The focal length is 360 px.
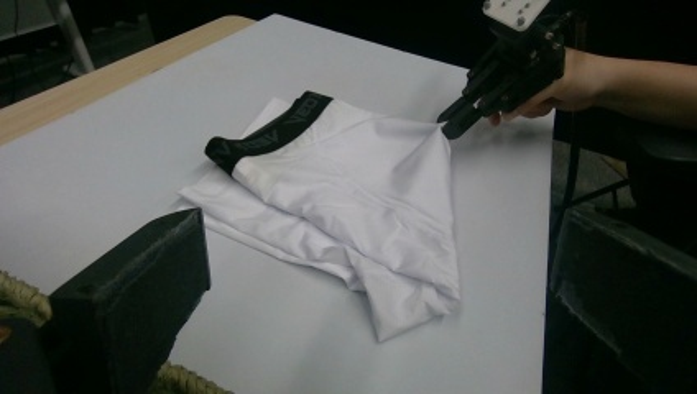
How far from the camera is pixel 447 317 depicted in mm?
267

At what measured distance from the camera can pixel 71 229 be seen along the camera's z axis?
28.5 cm

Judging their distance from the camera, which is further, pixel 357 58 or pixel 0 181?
pixel 357 58

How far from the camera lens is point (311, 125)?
1.313ft

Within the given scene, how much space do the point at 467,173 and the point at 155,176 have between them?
1.038 ft

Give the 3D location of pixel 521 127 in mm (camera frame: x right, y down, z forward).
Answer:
(227, -92, 466)

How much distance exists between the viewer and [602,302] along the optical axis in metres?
0.076

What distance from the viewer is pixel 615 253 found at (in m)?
0.072

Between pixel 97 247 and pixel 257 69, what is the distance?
1.045 ft

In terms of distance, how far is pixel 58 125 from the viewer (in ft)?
1.219

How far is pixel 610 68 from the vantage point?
37.7 cm

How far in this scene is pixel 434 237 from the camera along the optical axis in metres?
0.308

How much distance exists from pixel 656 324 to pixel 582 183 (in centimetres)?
158.3

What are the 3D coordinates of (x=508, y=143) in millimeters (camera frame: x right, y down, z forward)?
(196, -66, 437)

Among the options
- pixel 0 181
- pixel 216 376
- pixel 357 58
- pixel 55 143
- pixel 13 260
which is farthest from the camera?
pixel 357 58

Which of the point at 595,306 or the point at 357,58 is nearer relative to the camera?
the point at 595,306

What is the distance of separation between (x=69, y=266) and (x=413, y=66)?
50.0cm

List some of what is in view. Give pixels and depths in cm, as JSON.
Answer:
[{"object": "matt black elastic waistband", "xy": [265, 130], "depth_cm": 38.2}]
